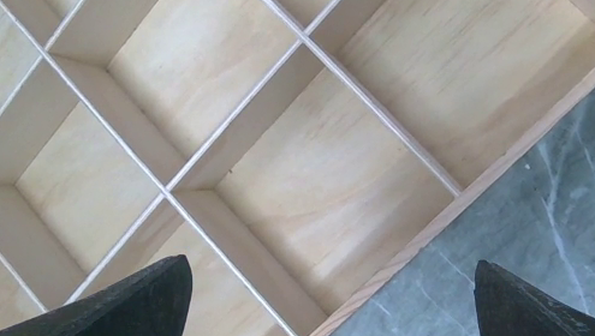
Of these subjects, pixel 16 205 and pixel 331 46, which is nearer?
pixel 331 46

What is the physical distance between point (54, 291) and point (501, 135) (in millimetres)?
280

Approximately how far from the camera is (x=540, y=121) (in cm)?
22.0

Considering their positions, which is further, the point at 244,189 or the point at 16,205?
the point at 16,205

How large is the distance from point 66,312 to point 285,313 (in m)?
0.17

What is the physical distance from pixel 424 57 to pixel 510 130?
0.06m

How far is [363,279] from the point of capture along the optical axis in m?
0.29

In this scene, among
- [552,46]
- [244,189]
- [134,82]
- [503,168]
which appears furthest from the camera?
[134,82]

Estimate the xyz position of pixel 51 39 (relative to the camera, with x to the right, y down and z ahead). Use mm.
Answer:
(-136, -71, 312)

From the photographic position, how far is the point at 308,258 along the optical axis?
30.5 cm

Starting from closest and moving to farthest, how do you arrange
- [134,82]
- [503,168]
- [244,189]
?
[503,168], [244,189], [134,82]

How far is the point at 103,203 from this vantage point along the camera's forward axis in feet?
1.16

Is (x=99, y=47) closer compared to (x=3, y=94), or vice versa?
(x=99, y=47)

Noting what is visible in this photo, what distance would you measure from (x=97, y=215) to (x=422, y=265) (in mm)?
215

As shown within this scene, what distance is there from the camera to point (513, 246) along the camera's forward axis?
0.877 feet

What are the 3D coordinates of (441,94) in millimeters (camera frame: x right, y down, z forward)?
(79, -40, 279)

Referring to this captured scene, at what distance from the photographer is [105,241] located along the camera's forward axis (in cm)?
35.4

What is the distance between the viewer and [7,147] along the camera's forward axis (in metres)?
0.35

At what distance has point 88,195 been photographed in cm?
35.8

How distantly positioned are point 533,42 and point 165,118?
0.723ft

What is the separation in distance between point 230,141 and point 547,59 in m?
0.17

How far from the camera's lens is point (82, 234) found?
36.0 cm

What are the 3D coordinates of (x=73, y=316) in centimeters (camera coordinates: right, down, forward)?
(-4.2, 2.8, 10.0)
